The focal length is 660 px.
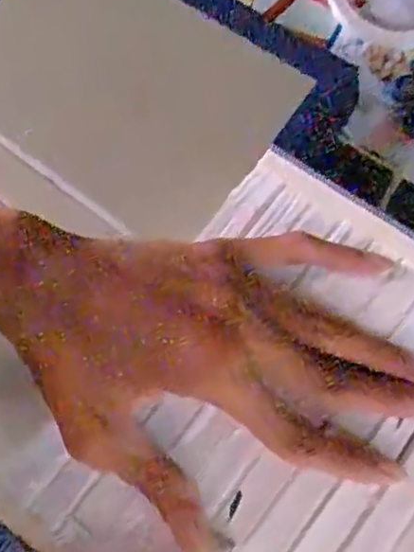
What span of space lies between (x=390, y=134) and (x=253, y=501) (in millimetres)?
282

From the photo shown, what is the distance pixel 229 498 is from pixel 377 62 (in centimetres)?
32.5

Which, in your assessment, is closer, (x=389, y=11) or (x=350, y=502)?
(x=350, y=502)

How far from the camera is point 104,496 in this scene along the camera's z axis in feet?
0.899

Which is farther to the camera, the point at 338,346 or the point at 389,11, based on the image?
the point at 389,11

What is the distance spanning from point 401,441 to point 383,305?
5.6 cm

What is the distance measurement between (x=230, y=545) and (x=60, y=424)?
86mm

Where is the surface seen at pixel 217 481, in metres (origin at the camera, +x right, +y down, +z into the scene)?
(0.004, 0.085, 0.274)

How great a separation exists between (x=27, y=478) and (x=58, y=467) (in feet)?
0.045

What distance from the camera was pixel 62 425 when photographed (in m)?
0.274

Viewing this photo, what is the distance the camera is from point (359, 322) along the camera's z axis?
282mm

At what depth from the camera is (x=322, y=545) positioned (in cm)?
26.7

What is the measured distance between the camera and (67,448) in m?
0.274

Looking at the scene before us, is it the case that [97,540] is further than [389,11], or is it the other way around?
[389,11]

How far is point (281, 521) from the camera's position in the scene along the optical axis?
0.270 metres

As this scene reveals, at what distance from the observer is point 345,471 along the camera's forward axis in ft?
0.882

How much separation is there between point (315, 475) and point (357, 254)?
0.095 meters

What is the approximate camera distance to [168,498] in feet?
0.900

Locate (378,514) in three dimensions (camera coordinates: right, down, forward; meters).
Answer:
(0.068, 0.095, 0.266)

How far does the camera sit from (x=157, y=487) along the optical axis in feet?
0.901

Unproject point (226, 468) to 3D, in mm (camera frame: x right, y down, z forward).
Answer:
(8, 80, 274)
